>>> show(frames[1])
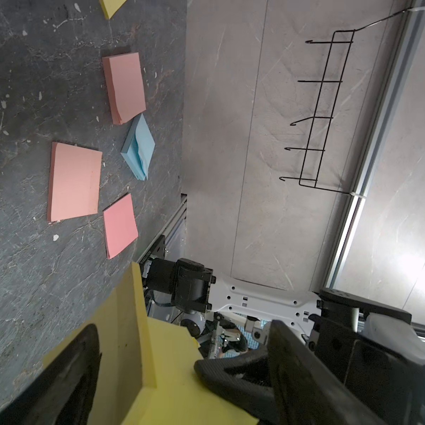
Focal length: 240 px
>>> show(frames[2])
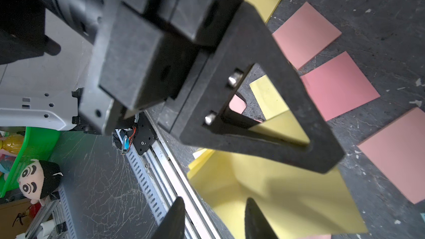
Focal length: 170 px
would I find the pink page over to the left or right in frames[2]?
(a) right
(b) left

a

